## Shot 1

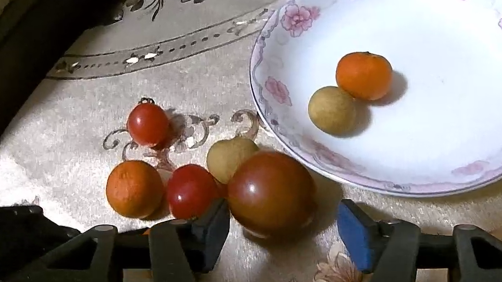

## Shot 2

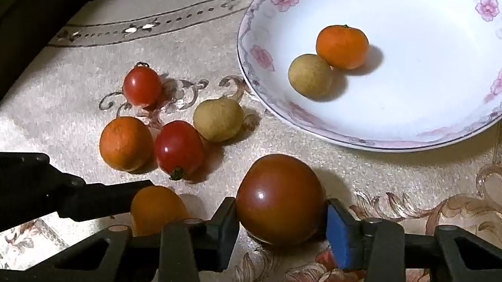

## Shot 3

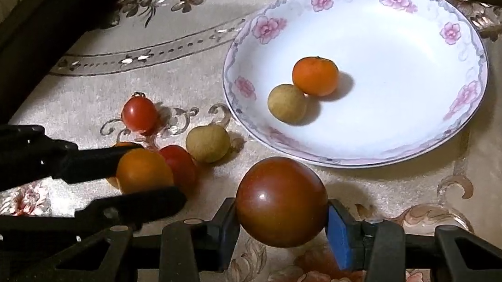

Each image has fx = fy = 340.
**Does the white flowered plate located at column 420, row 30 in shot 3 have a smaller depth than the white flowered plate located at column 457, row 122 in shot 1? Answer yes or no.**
no

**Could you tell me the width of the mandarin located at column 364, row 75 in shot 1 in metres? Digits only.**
0.03

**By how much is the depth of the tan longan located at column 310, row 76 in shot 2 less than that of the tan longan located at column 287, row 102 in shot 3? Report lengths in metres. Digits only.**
0.03

